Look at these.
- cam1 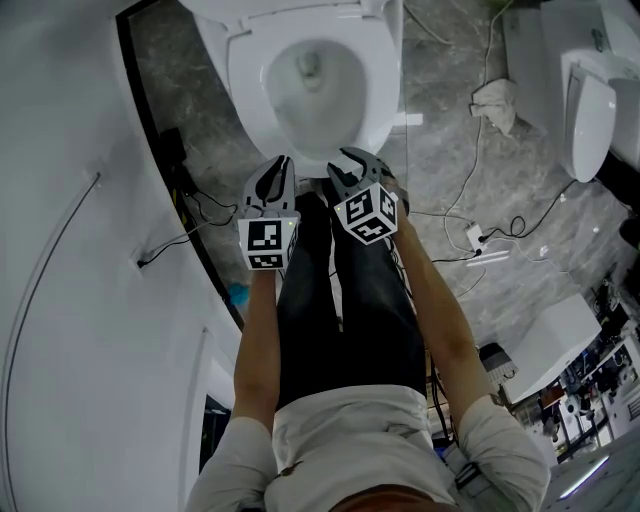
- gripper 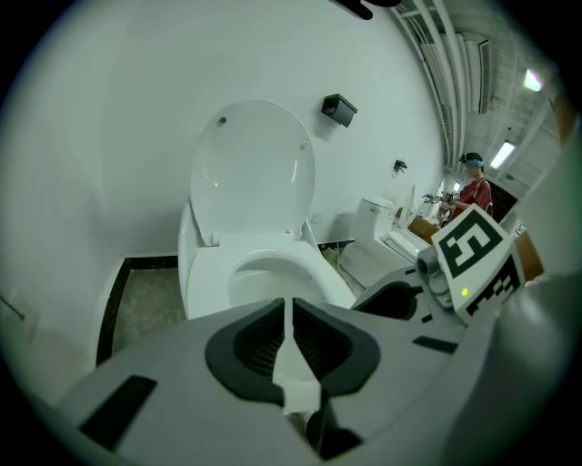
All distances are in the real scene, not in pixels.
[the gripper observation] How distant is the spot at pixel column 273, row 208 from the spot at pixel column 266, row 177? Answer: 98 mm
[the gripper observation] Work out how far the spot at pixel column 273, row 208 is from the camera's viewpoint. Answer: 432 mm
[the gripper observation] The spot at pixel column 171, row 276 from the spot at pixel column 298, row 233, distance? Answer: 766 mm
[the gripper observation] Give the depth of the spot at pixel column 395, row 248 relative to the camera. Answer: 783 mm
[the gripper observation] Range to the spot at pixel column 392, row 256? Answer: 797 mm
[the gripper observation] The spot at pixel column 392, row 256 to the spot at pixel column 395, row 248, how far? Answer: 54 mm
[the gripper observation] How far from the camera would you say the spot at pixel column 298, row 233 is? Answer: 493 mm
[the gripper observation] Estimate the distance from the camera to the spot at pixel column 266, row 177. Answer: 389 mm
